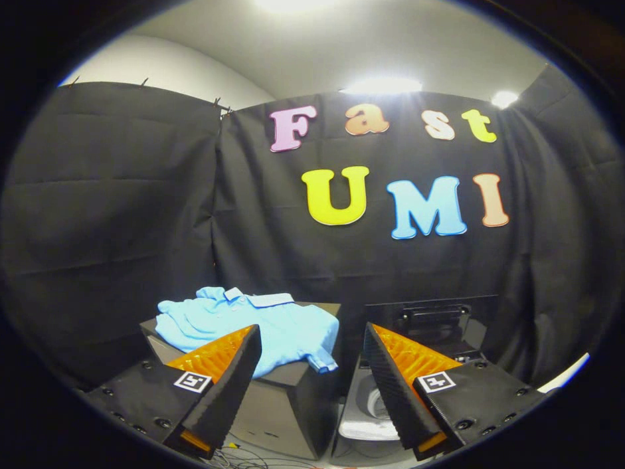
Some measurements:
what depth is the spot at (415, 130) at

93.3 cm

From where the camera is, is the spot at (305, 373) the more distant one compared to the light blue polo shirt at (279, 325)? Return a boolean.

False

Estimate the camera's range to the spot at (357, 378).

42.3 cm

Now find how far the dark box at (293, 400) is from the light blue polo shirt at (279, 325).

16.3 cm

